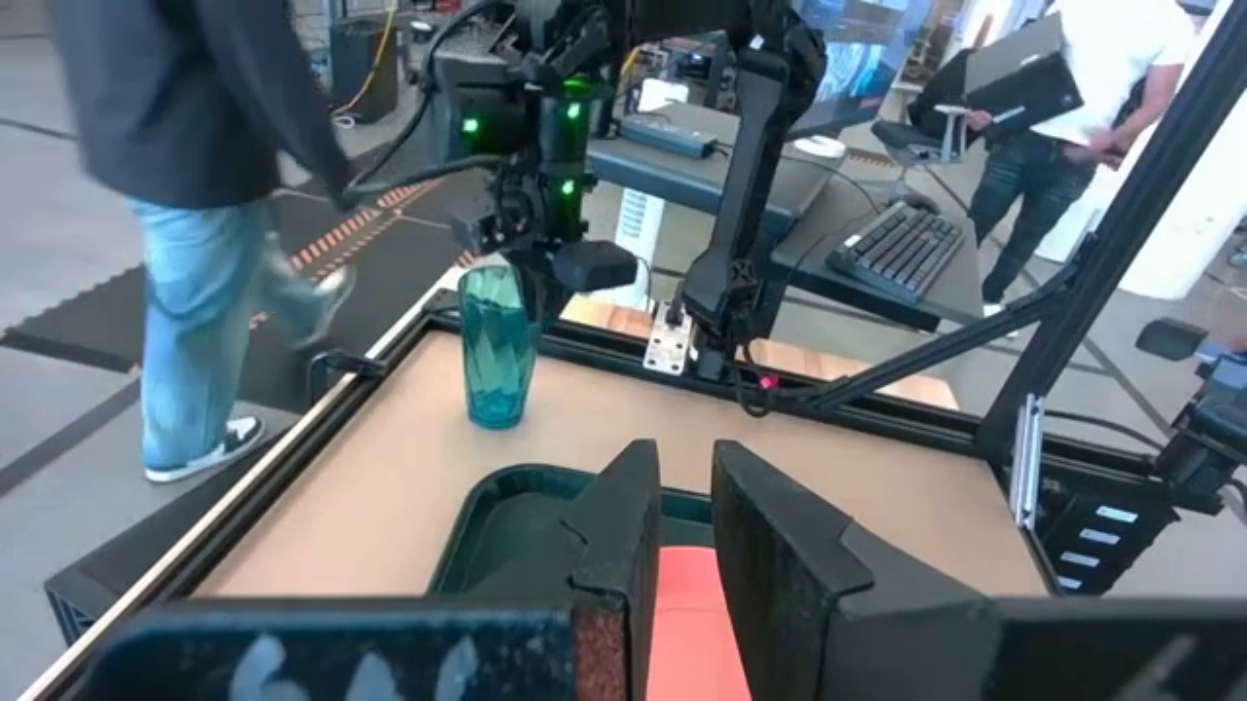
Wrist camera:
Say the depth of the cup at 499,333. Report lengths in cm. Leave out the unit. 65.8
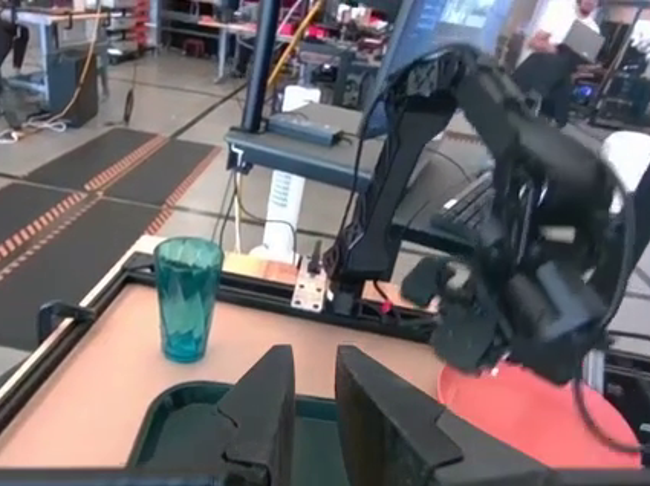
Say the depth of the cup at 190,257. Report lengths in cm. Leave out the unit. 70.2
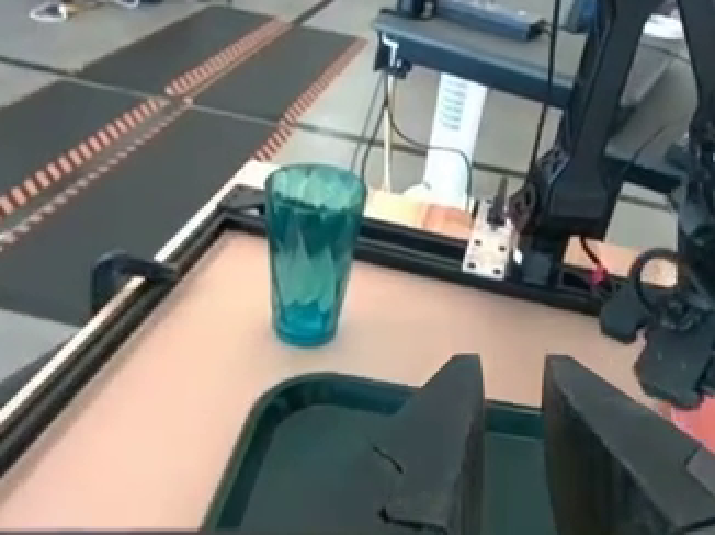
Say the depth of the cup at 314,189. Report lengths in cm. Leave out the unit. 69.4
